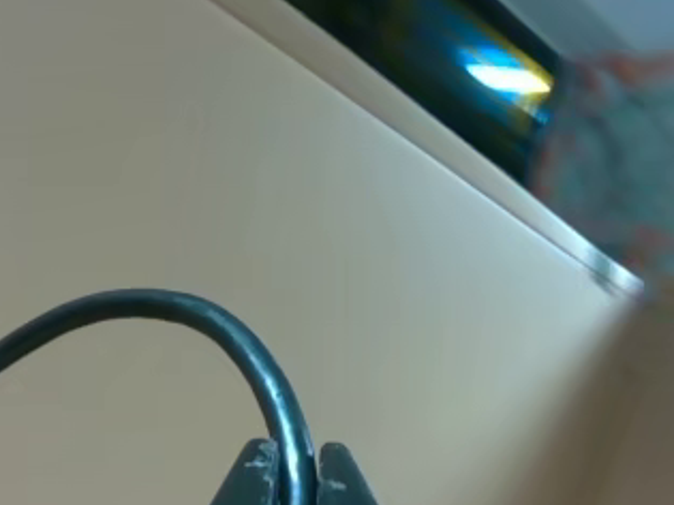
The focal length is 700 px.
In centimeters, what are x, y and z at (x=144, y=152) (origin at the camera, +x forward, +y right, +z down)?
(47.2, -13.4, -6.9)

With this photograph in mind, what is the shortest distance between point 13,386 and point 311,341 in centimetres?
24.3

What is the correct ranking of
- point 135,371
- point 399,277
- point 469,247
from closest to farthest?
point 135,371
point 399,277
point 469,247

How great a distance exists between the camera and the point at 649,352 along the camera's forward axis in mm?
951

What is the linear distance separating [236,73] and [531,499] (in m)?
0.612

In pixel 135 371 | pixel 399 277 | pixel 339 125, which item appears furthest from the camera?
pixel 399 277

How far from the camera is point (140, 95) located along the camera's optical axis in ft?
1.527

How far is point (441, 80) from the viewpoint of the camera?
2.602 metres

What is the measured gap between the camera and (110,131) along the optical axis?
0.454 metres

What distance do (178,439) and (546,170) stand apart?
99.99 inches

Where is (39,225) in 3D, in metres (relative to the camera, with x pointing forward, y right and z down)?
(0.430, -0.189, -0.017)

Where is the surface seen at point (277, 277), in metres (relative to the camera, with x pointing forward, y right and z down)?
(0.559, -0.049, 0.019)

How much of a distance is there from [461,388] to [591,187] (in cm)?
214.0

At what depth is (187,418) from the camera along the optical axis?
51.9cm

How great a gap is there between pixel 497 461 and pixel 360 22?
72.27 inches

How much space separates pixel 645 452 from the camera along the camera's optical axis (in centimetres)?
91.5

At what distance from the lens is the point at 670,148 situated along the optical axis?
2494 millimetres

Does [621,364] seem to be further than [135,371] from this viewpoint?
Yes

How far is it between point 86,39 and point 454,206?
15.45 inches

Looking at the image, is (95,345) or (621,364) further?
(621,364)

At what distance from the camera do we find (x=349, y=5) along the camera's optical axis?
2.279 metres

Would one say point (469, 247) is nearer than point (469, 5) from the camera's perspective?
Yes

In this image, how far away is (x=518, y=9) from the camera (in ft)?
8.896
